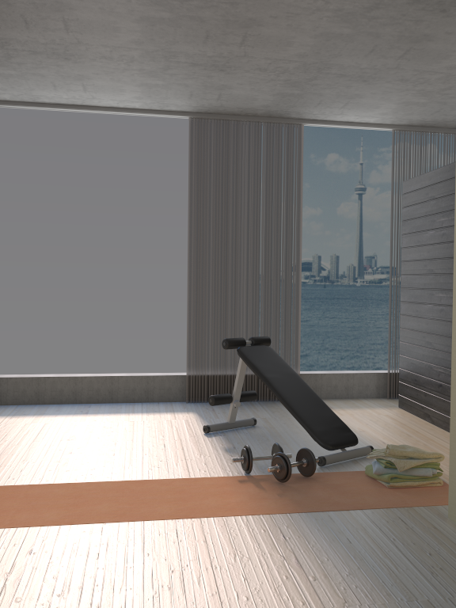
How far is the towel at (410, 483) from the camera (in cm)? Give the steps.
Endpoints: (383, 484), (443, 481)
Actual size ≈ 36.3 cm
Size in the image = √((443 − 383)² + (484 − 481)²) = 60 px
Focal length ≈ 700 px
Depth = focal length × actual size / size in the image = 700 × 36.3 / 60 = 423.5 cm
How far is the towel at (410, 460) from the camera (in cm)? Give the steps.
Endpoints: (368, 455), (441, 463)
Actual size ≈ 44.3 cm
Size in the image = √((441 − 368)² + (463 − 455)²) = 73 px
Depth = focal length × actual size / size in the image = 700 × 44.3 / 73 = 424.8 cm
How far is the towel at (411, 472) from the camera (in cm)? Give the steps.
Endpoints: (371, 466), (438, 474)
Actual size ≈ 41.0 cm
Size in the image = √((438 − 371)² + (474 − 466)²) = 67 px
Depth = focal length × actual size / size in the image = 700 × 41.0 / 67 = 428.4 cm
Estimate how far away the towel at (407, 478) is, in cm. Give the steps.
Endpoints: (365, 472), (440, 478)
Actual size ≈ 45.0 cm
Size in the image = √((440 − 365)² + (478 − 472)²) = 75 px
Depth = focal length × actual size / size in the image = 700 × 45.0 / 75 = 420.0 cm
